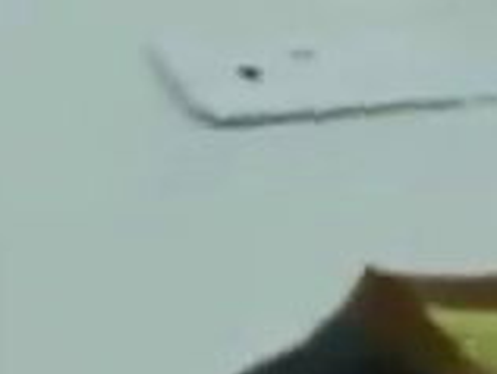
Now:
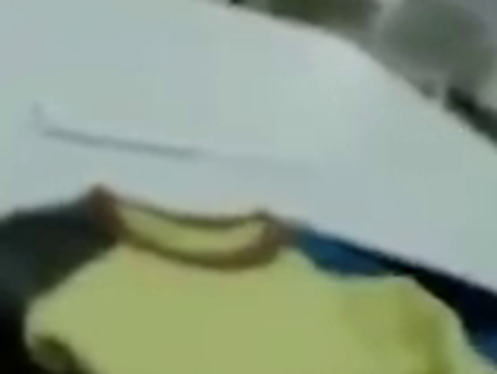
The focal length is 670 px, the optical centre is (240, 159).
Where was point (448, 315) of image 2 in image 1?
out of view
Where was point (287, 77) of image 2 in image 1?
out of view
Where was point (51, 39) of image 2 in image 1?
out of view
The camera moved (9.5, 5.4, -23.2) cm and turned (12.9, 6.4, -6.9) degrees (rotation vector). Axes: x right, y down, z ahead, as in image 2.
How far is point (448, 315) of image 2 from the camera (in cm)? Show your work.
In image 1: out of view, so can't triangulate
Depth ~ 34.8 cm
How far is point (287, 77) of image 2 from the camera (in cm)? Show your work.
In image 1: out of view, so can't triangulate
Depth ~ 87.1 cm
